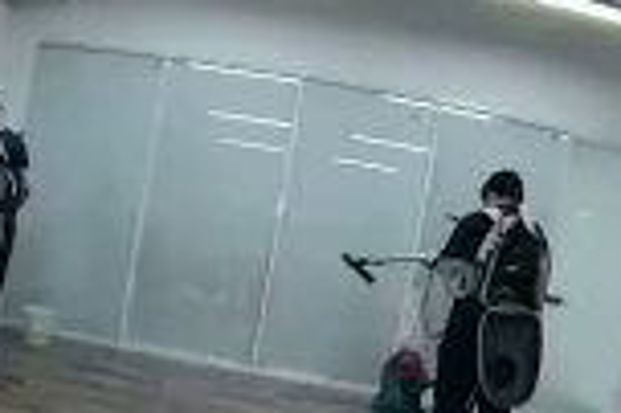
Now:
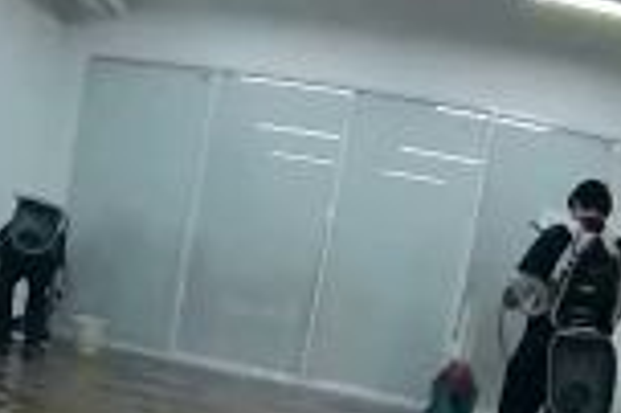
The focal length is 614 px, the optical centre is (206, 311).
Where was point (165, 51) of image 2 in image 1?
[115, 38]
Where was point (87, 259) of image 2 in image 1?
[36, 248]
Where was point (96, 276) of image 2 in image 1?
[45, 265]
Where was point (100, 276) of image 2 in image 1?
[49, 264]
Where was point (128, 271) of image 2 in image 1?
[78, 260]
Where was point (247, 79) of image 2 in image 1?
[197, 66]
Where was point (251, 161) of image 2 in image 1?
[201, 150]
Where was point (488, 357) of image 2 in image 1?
[436, 343]
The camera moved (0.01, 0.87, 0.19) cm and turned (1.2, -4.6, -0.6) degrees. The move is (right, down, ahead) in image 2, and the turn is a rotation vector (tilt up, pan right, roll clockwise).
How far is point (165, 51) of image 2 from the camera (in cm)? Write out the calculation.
In image 1: (115, 38)
Lens distortion: too large to triangulate
Depth by eye: about 460.7 cm
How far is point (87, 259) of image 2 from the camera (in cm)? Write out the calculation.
In image 1: (36, 248)
Lens distortion: small
Corrected for the turn = (36, 248) rotated by (-1.2, 4.6, 0.6) degrees = (89, 261)
Parallax in x = 89 - 87 = 2 px, too small to triangulate
Depth by eye: about 477.7 cm
